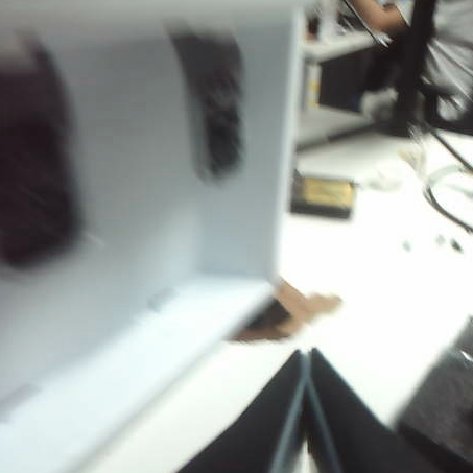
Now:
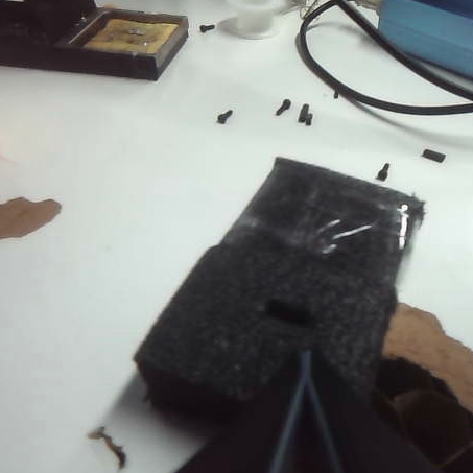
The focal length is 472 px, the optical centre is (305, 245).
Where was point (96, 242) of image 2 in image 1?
[368, 318]
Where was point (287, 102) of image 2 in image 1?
[441, 236]
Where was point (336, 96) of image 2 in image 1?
[468, 233]
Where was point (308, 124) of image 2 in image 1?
[459, 251]
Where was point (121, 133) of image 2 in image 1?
[346, 253]
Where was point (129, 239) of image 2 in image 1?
[386, 317]
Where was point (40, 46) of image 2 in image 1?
hidden
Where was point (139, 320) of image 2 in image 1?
[416, 360]
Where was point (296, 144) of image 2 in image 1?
[458, 263]
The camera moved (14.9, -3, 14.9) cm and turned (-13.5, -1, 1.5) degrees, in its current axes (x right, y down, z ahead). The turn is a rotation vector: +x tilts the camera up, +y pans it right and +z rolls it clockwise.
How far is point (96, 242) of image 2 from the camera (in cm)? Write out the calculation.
Same point in image 1: (368, 318)
Lens distortion: small
With the camera's turn undone = (368, 318) rotated by (13.5, 1, -1.5) degrees = (376, 204)
Parallax in x = 376 - 96 = 280 px
Pixels from centre = 376 - 305 = 71 px
Depth = (focal length × move right - pixels from centre × move ahead) / parallax = (472 × 14.9 - 71 × 14.9) / 280 = (7032.8 - 1057.9) / 280 = 5974.9 / 280 = 21.3 cm
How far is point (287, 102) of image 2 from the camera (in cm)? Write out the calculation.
Same point in image 1: (441, 236)
Lens distortion: small
With the camera's turn undone = (441, 236) rotated by (13.5, 1, -1.5) degrees = (453, 118)
Parallax in x = 453 - 287 = 166 px
Pixels from centre = 453 - 305 = 148 px
Depth = (focal length × move right - pixels from centre × move ahead) / parallax = (472 × 14.9 - 148 × 14.9) / 166 = (7032.8 - 2205.2) / 166 = 4827.6 / 166 = 29.1 cm
